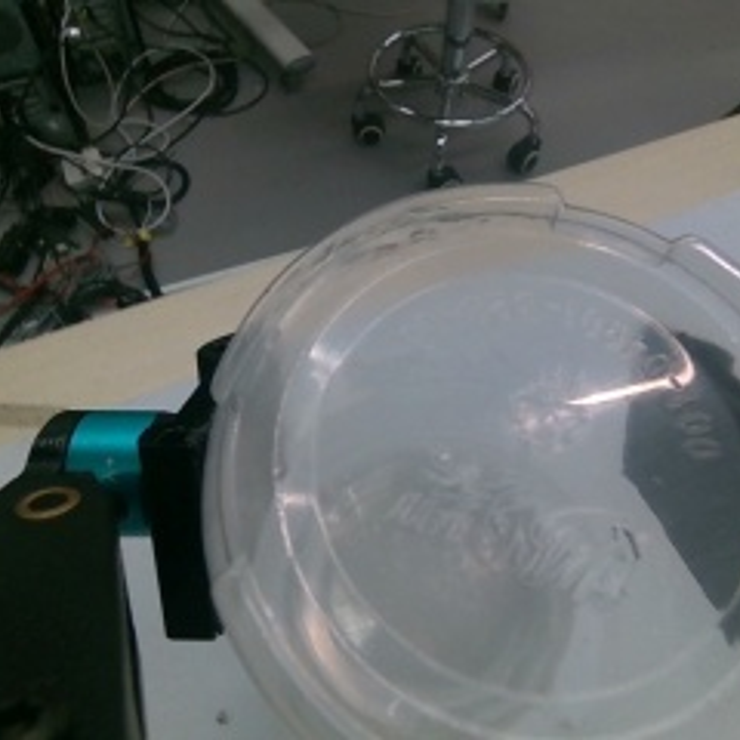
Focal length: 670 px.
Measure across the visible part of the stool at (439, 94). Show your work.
True span ≈ 36.3 cm
Edges: (355, 107), (529, 81)
Span in pixels = √((529 − 355)² + (107 − 81)²) = 176 px
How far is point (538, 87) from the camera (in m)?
1.472
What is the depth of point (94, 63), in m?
1.365
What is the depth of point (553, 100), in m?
1.455
